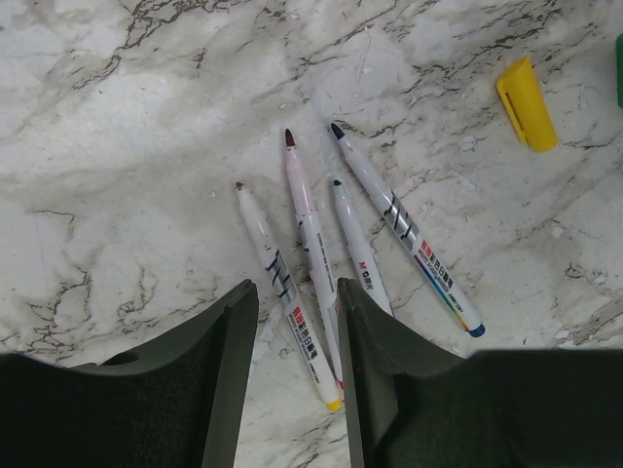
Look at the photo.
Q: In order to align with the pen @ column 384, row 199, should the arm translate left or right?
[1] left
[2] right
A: 2
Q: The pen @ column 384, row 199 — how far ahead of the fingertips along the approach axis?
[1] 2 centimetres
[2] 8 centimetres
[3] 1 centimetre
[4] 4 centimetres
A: 4
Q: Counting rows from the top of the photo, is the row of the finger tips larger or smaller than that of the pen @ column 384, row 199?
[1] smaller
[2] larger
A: 2
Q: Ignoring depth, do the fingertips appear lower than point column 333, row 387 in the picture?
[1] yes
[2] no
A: 2
